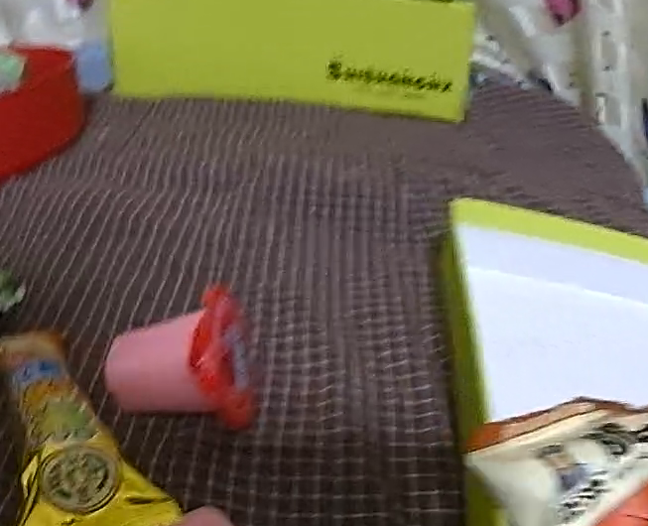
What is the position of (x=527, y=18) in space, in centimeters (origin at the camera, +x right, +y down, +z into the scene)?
(21.8, -26.0, 57.6)

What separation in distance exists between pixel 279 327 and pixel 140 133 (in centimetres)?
21.7

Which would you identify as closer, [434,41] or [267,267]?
[267,267]

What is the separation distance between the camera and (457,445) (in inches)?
7.73

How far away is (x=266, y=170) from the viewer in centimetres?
32.7

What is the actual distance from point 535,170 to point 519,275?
0.447ft

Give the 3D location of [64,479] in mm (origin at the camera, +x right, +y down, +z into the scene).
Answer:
(-58, 48, 121)

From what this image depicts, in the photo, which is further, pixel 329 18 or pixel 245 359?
pixel 329 18

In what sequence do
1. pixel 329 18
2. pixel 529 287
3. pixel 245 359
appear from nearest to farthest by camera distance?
pixel 245 359 → pixel 529 287 → pixel 329 18

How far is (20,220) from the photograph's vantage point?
0.963 ft

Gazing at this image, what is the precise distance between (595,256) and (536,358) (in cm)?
6.8

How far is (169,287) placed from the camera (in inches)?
9.94

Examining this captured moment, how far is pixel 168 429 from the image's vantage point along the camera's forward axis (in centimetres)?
19.0

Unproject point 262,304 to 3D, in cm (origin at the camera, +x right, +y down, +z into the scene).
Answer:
(-2.5, 1.7, 24.8)

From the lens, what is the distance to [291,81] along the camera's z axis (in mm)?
451

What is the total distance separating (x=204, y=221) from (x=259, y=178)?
0.043m

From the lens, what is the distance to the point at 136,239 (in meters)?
0.281

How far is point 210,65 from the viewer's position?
44.2cm

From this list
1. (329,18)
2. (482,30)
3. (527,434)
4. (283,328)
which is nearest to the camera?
(527,434)

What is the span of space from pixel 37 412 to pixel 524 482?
0.124 m

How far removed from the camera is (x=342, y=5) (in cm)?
41.8

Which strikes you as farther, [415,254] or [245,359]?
[415,254]
